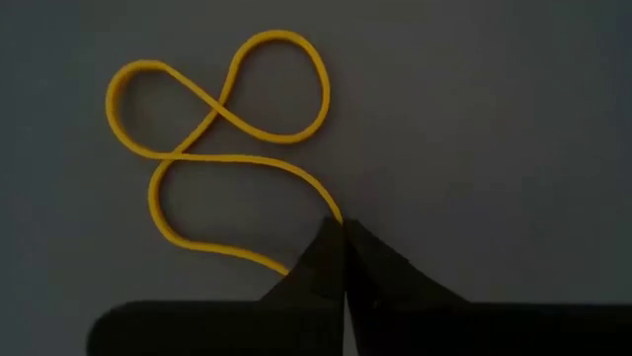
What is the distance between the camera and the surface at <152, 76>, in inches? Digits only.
3.9

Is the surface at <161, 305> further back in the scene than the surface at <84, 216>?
No

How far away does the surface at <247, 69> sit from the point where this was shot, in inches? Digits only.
3.9

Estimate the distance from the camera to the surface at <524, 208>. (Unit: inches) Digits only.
4.1

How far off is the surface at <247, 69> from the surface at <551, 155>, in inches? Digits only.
3.9

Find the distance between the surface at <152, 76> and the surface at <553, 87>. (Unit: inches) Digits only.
4.9

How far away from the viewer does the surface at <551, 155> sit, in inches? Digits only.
4.0

